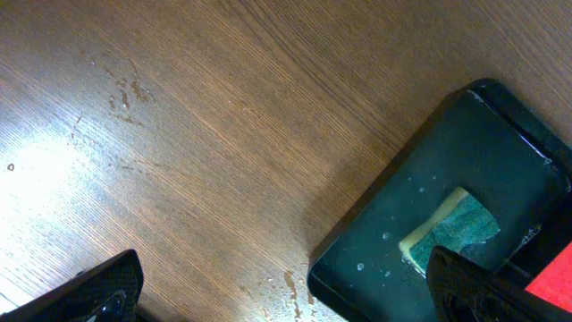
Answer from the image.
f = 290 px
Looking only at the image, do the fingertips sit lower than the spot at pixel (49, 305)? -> no
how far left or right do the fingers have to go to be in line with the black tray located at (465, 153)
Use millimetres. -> 193 millimetres right
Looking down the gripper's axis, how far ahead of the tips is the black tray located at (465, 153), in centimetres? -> 21.4 centimetres
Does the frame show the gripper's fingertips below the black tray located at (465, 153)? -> yes
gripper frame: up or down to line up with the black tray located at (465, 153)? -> down
